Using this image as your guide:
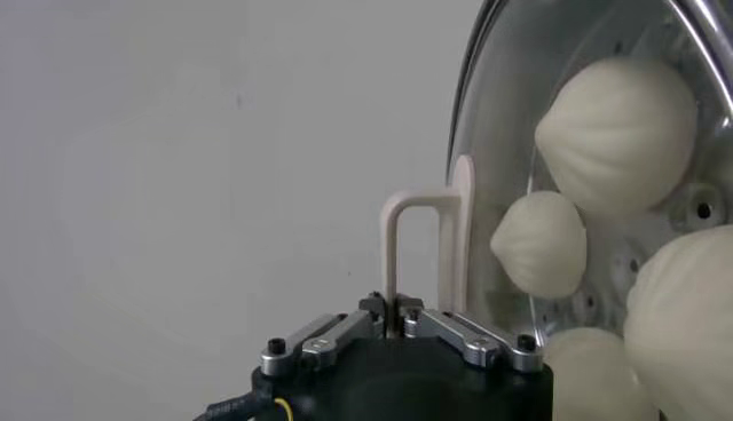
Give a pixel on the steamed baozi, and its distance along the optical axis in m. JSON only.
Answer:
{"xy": [619, 120], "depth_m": 0.166}

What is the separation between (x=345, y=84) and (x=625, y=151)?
357mm

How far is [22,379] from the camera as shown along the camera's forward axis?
0.529 meters

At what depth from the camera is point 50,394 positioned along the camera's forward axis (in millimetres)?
531

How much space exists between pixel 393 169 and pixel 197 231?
27.1 cm

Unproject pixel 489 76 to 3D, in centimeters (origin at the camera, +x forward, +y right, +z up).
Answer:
(25.4, 8.1, 9.4)

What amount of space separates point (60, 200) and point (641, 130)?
2.048 feet

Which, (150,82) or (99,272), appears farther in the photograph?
(99,272)

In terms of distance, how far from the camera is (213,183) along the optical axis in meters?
0.486

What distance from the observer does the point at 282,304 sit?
1.665 feet

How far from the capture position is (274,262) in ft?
1.637

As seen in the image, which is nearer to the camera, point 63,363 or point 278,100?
point 278,100

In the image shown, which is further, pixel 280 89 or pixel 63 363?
pixel 63 363

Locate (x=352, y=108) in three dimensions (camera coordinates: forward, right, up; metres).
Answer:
(0.470, -0.022, 0.132)

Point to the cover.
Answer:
[481, 172]

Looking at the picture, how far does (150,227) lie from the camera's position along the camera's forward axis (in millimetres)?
497

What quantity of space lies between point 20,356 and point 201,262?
0.977 feet

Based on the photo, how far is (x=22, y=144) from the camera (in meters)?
0.483

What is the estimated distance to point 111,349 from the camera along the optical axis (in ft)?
1.709
